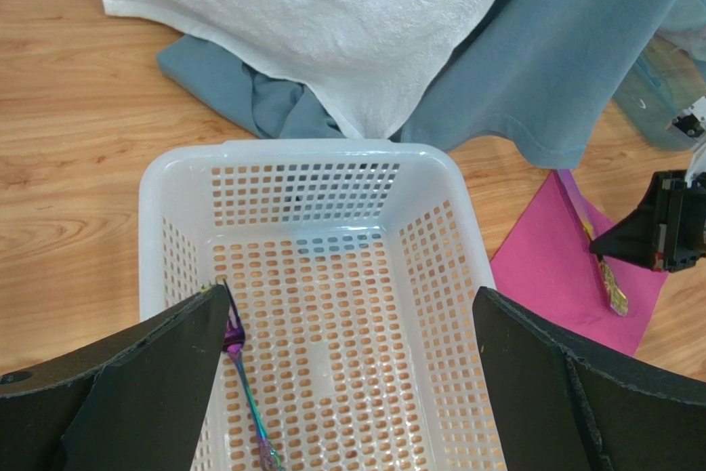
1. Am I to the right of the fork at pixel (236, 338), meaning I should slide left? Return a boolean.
True
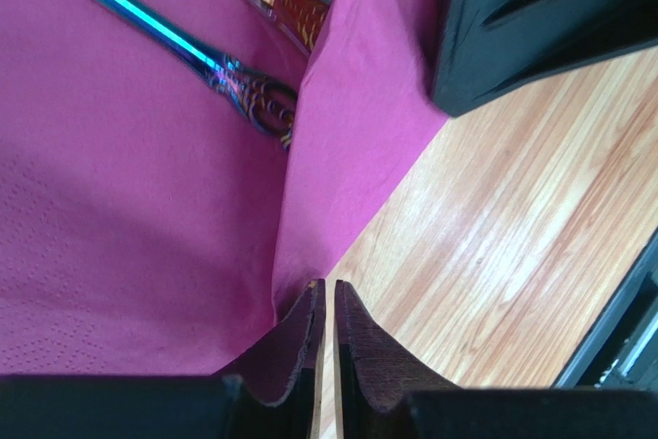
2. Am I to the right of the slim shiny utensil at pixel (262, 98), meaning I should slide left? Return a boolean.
True
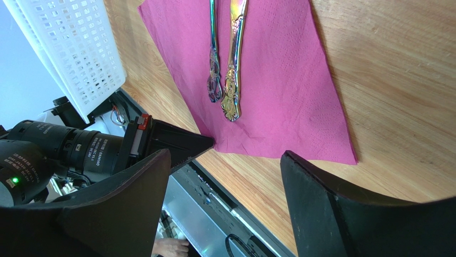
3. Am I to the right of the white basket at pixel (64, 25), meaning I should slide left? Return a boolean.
True
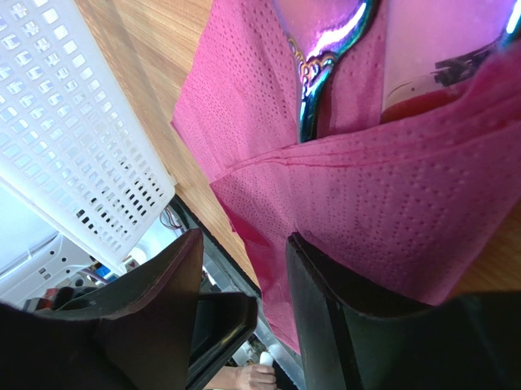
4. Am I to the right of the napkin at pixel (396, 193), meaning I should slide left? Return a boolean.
False
